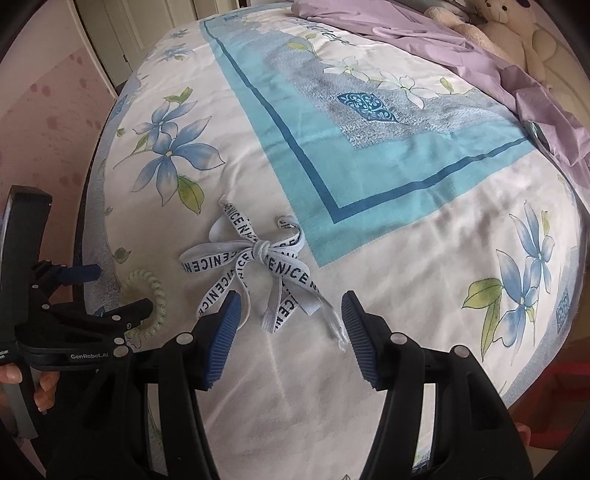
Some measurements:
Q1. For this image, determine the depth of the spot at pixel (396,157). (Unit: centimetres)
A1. 21.3cm or so.

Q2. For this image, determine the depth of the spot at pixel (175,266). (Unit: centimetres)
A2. 17.4cm or so.

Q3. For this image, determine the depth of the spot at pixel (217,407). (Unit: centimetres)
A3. 12.2cm or so.

